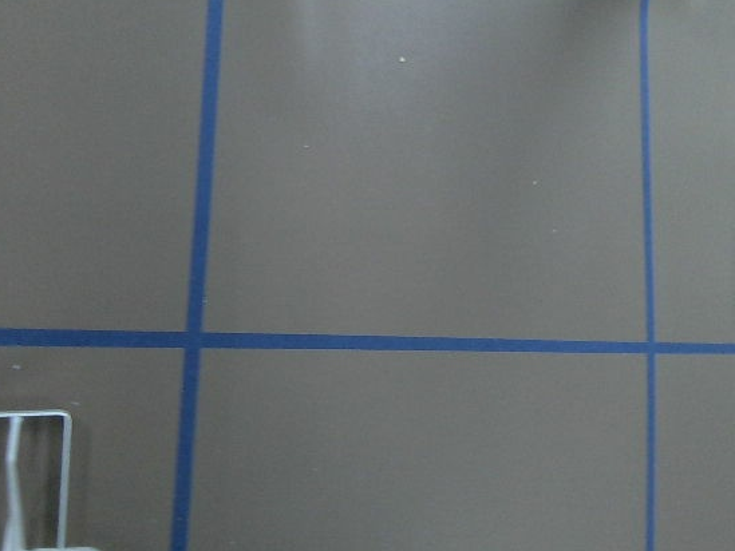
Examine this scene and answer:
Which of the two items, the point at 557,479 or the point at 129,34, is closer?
the point at 129,34

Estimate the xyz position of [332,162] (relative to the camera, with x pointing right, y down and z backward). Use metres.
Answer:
(-0.025, -0.080, -0.442)

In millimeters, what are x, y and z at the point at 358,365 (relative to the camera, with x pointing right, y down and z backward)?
(-7, 64, -436)

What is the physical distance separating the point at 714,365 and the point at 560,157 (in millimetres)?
257

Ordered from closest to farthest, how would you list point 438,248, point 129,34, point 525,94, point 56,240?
point 56,240
point 129,34
point 438,248
point 525,94

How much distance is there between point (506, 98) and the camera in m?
0.511

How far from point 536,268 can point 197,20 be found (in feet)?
1.025

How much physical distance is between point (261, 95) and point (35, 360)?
0.218m

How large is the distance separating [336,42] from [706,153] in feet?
1.278

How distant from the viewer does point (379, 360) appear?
443mm

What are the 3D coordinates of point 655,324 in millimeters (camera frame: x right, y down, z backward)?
(260, 44, -560)

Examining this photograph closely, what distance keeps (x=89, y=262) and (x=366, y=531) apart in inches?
9.99

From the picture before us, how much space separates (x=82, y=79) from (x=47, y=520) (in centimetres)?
25.8

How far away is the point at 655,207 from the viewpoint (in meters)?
0.572

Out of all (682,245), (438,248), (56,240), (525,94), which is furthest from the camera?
(682,245)

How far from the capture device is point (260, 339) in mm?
408

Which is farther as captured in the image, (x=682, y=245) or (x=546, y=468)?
(x=682, y=245)

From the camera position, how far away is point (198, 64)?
1.338ft

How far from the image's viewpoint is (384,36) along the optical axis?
0.468 meters

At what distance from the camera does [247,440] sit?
0.399 metres

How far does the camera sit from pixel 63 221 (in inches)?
14.42

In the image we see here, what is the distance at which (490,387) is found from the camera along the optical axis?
18.91 inches

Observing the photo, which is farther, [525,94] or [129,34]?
[525,94]
